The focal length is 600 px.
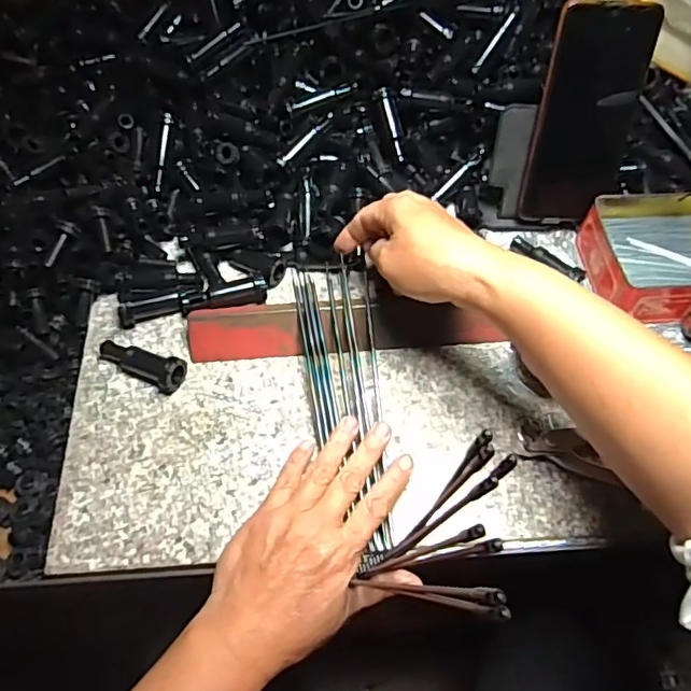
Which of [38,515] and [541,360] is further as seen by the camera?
[38,515]

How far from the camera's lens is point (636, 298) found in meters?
0.466

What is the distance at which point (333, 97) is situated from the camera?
53.5 centimetres

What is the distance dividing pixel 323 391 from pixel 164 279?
167 millimetres

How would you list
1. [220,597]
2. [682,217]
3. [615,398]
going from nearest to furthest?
[615,398]
[220,597]
[682,217]

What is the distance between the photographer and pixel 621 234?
53.2 centimetres

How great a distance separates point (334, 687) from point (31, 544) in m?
0.834

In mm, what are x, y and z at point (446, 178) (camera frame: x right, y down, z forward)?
(92, -154, 555)

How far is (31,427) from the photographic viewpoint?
0.436 metres

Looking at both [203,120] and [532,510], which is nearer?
[532,510]

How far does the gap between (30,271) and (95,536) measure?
0.692 ft

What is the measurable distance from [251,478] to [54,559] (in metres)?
0.133

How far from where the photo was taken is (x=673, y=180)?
543 mm

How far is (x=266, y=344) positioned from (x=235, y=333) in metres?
0.026

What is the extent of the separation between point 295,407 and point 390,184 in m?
0.229

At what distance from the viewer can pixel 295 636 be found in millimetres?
349

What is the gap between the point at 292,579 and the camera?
1.166 feet

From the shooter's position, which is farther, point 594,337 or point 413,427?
point 413,427

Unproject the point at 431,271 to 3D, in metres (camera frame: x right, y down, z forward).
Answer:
(0.053, -0.046, 0.374)

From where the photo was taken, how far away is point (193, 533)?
397mm

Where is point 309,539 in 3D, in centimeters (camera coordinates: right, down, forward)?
(-2.2, 11.7, 36.3)

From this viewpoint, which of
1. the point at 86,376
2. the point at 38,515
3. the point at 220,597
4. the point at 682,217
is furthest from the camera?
the point at 682,217

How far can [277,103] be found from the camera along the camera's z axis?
0.527 m
